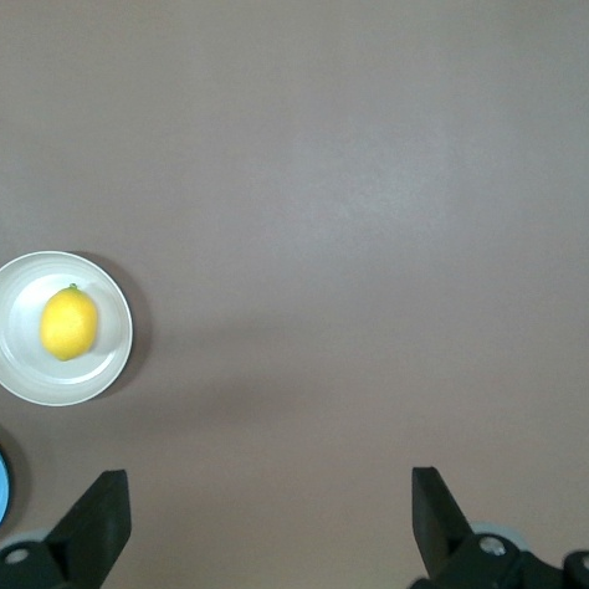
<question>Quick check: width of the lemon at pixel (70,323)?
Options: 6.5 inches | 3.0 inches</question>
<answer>3.0 inches</answer>
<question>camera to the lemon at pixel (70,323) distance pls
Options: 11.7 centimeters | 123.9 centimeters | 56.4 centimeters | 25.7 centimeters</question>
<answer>56.4 centimeters</answer>
